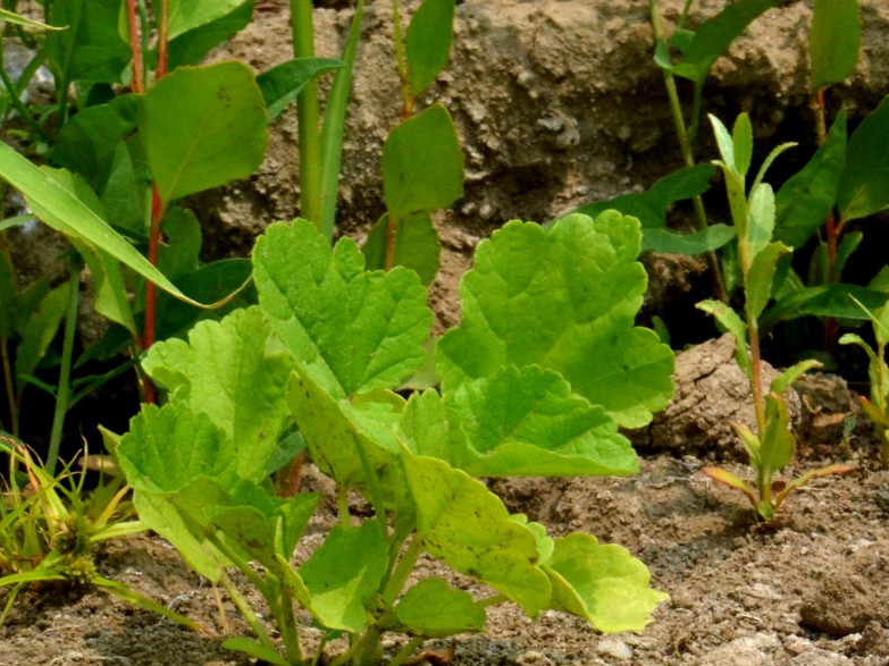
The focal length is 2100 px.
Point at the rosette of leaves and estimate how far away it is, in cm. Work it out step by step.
Pixel: (403, 445)
Opposite edges: (147, 523), (669, 352)
Apparent span = √((669 − 147)² + (523 − 352)²) = 549 px
Physical span ≈ 14.5 cm
Distance = focal length × physical span ÷ apparent span = 2100 × 14.5 ÷ 549 = 55.5 cm
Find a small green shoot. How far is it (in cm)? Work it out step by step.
Pixel: (747, 327)
Opposite edges: (743, 115), (771, 519)
Apparent span = √((771 − 743)² + (519 − 115)²) = 405 px
Physical span ≈ 12.6 cm
Distance = focal length × physical span ÷ apparent span = 2100 × 12.6 ÷ 405 = 65.3 cm
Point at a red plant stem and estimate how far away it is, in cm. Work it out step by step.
Pixel: (151, 292)
Opposite edges: (147, 401), (154, 183)
Apparent span = √((154 − 147)² + (401 − 183)²) = 218 px
Physical span ≈ 6.9 cm
Distance = focal length × physical span ÷ apparent span = 2100 × 6.9 ÷ 218 = 66.5 cm
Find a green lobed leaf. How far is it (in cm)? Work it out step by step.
Pixel: (563, 314)
Opposite edges: (468, 274), (672, 363)
Apparent span = √((672 − 468)² + (363 − 274)²) = 223 px
Physical span ≈ 6.0 cm
Distance = focal length × physical span ÷ apparent span = 2100 × 6.0 ÷ 223 = 56.5 cm
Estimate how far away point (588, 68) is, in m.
0.776
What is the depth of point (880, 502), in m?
0.673
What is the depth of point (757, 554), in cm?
64.4
